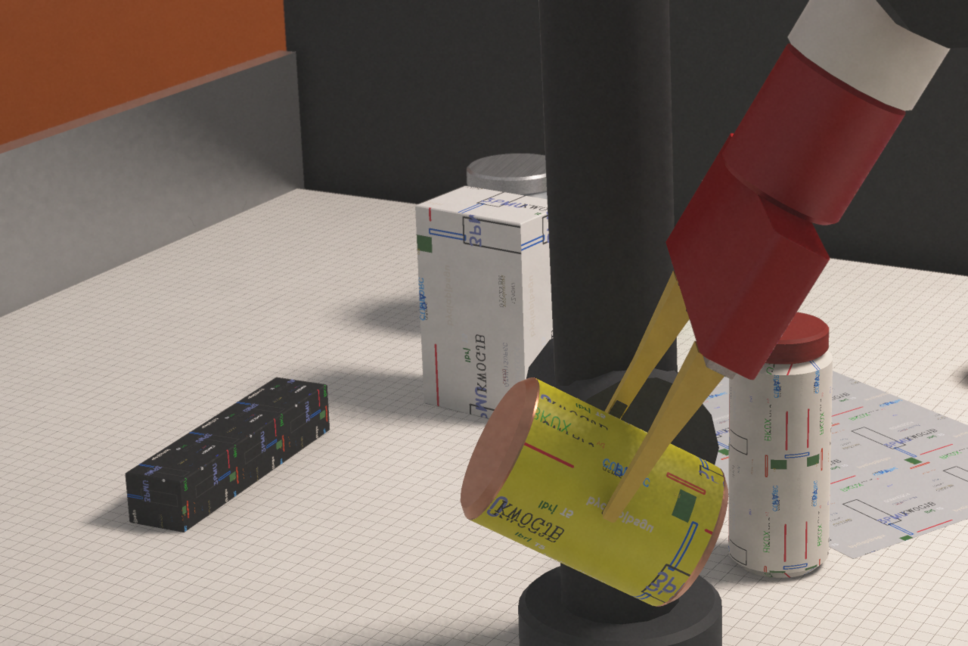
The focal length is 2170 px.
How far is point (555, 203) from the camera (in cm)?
111.4
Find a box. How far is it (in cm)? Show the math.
Location: (226, 454)
Opposite edges: (207, 420), (249, 486)
Size in pixels = √((249 − 207)² + (486 − 420)²) = 78 px
True size ≈ 5.5 cm
Distance from the camera = focal length × true size / size in pixels = 2170 × 5.5 / 78 = 153.0 cm
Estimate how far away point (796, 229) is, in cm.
93.9
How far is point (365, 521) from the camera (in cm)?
139.7
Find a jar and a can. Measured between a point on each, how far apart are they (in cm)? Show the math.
Jar: at (783, 456), depth ≈ 126.7 cm
Can: at (568, 484), depth ≈ 99.9 cm
Offset across the image ≈ 13.6 cm
Depth offset = 126.7 − 99.9 = 26.8 cm
Straight-line distance = √(offset across the image² + depth offset²) = √(13.6² + 26.8²) = 30.1 cm
